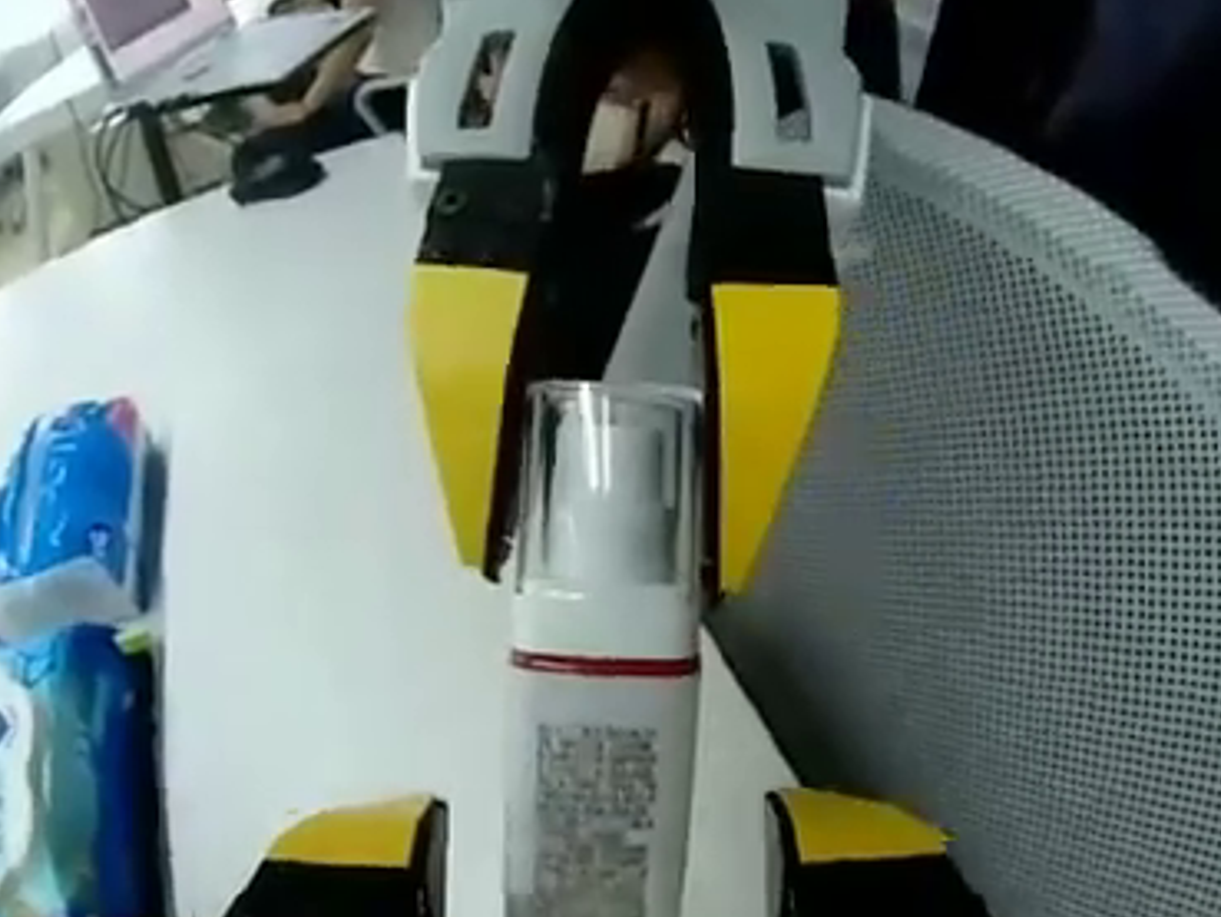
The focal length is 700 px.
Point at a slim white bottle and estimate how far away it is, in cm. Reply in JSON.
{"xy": [600, 789], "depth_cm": 9.1}
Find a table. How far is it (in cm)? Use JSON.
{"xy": [296, 657], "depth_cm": 29.5}
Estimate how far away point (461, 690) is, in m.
0.287
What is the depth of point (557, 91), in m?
0.116
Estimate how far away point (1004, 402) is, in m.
0.209
